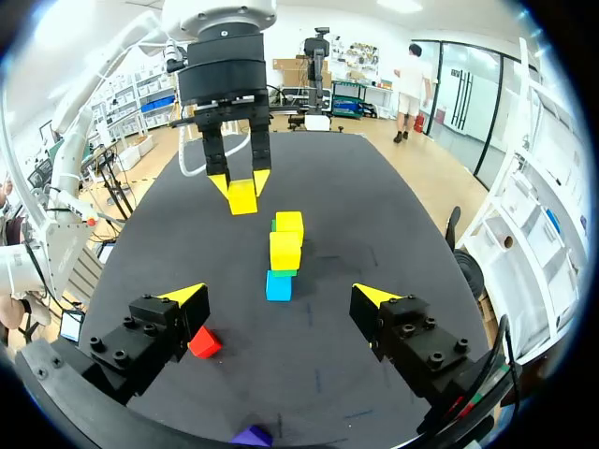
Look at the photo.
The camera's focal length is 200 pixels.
After rotating the image 180 degrees, would the red cube seen at (204,345) be shown higher than the yellow cube seen at (285,250)? Answer: yes
Which way should the wrist camera pan, right or left, to push the red cube seen at (204,345) out of the image soonest? Answer: right
